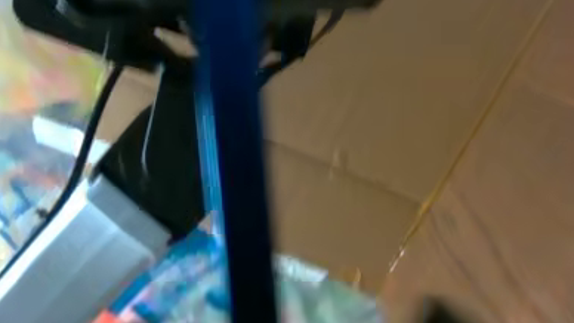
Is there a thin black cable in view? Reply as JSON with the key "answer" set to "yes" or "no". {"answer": "yes"}
How far is the spot at pixel (x=559, y=270) from where the picture was taken, in mm? Reply in plain English. It's about 480 mm away.
Is the spot at pixel (x=363, y=40) or is the spot near (x=230, y=169) the farther one from the camera? Reply in plain English. I think the spot at pixel (x=363, y=40).
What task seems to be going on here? The task isn't clear from this photo, though the camera seems to be moving near a brown surface and some colourful items.
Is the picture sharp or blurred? The picture is blurred.
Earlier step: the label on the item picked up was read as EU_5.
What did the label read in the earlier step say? The label read EU_5.
Of the spot at pixel (x=450, y=248) and the spot at pixel (x=73, y=288), which lies nearer to the camera? Reply in plain English. Pretty sure it's the spot at pixel (x=73, y=288).
